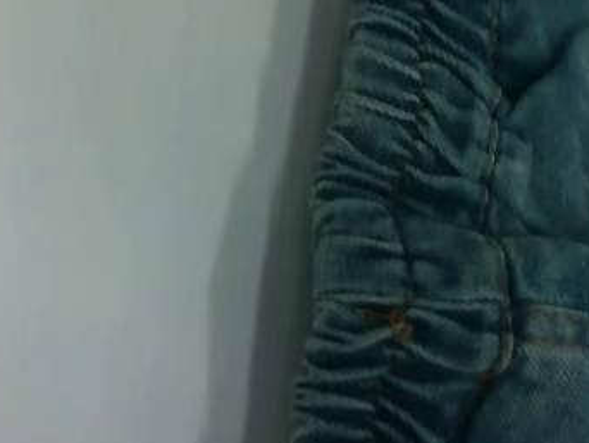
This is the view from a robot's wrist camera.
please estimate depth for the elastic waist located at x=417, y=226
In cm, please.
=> 25.4 centimetres
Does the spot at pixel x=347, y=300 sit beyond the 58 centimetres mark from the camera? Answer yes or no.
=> No
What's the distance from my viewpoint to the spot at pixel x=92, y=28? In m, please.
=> 0.226 metres
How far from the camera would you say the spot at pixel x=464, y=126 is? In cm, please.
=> 26.8 centimetres
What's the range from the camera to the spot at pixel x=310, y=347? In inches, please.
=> 9.5 inches
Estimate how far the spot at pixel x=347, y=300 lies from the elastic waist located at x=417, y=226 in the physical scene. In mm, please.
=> 27 millimetres
